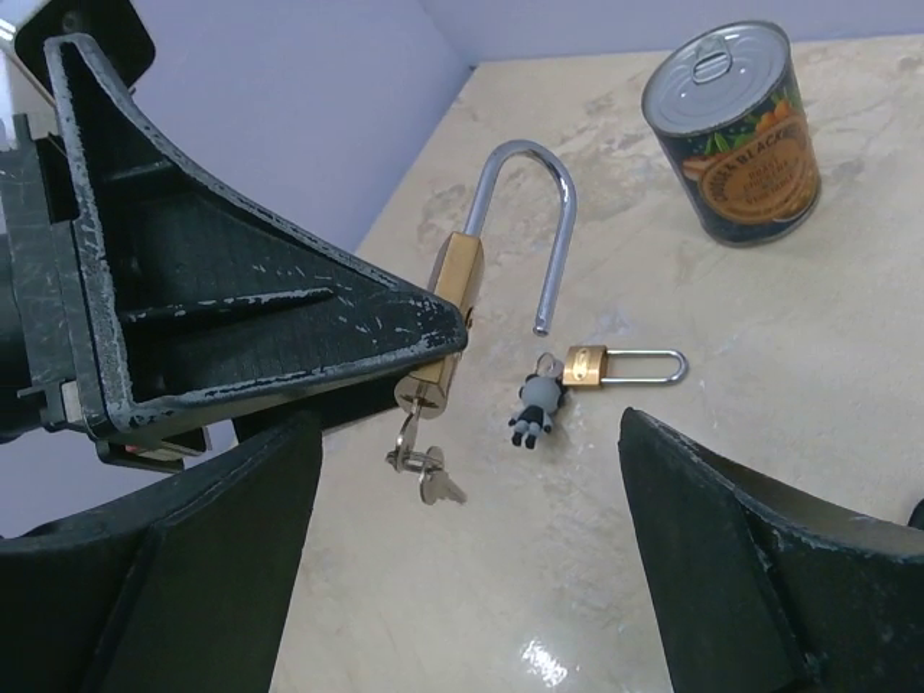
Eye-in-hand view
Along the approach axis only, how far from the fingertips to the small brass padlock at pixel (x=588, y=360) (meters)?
approximately 0.160 meters
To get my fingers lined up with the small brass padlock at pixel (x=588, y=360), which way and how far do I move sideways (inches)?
right: 3.1 inches
